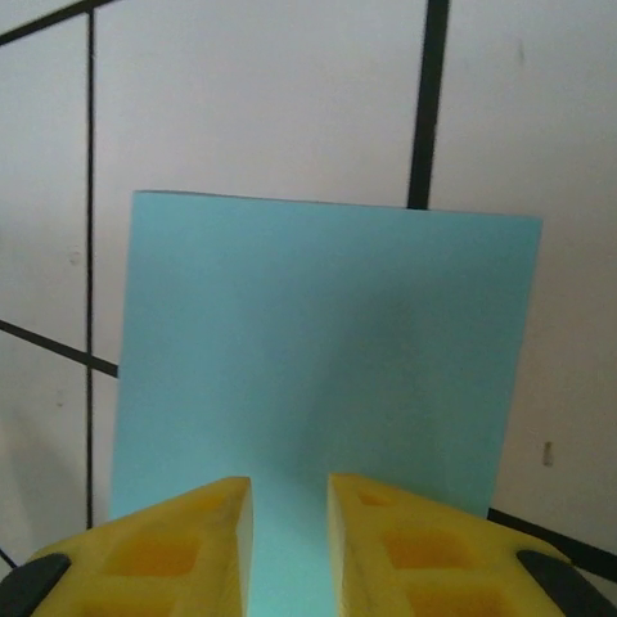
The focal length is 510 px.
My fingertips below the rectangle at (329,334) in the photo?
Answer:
Yes.
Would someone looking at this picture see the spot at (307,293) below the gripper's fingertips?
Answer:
No.
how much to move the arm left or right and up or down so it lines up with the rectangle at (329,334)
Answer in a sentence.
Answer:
Aiming the tool tip at the rectangle at (329,334) without moving forward requires 0.8 cm to the right and 2.7 cm up.
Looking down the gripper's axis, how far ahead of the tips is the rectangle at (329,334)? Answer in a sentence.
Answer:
The remaining forward travel before the fingers are even with the rectangle at (329,334) is 1.5 cm.
